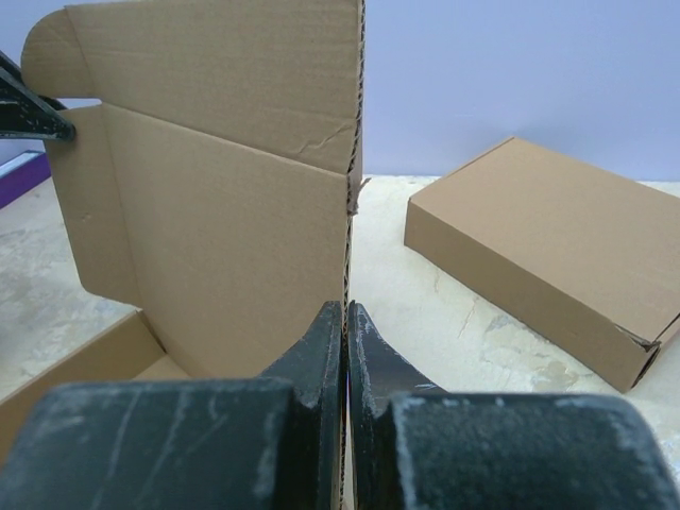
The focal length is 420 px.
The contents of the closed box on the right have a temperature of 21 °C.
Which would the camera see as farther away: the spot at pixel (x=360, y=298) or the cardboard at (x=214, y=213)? spot at pixel (x=360, y=298)
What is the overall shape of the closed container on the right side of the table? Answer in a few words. A flat rectangular box
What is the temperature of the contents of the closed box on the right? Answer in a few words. 21 °C
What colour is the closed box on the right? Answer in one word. Brown
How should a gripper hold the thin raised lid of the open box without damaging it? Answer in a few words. Pinch it gently, without crushing it
